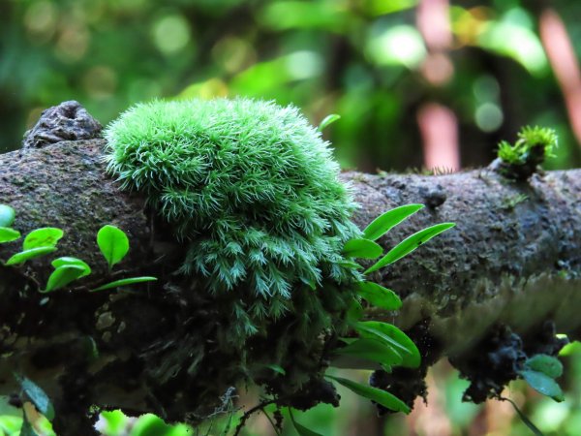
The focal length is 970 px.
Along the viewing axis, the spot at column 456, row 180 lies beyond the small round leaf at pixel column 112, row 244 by 10 centimetres.
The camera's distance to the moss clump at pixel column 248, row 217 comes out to 32 centimetres.
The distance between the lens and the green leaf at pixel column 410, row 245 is 33 centimetres.
